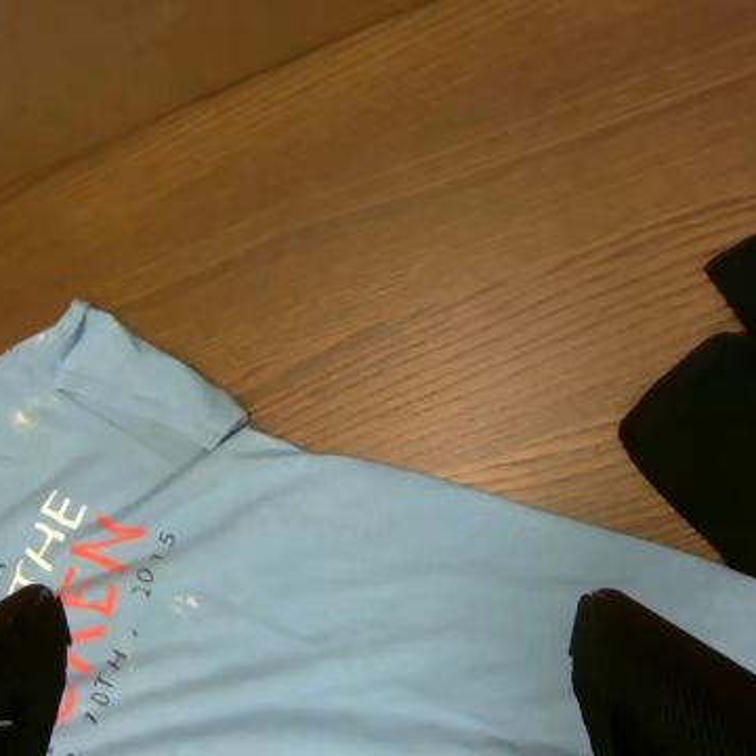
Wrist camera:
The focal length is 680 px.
- How far above or below the gripper's pointing line does the pale blue fabric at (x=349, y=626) sit in the in-hand camera? A rough figure will do.
- Down: 29 centimetres.
- Estimate how far from the lens the pale blue fabric is. A rough figure will do.
- 48 centimetres.
- What's the lateral misalignment of the pale blue fabric relative to the jaws? A rough figure will do.
- Right: 2 centimetres.
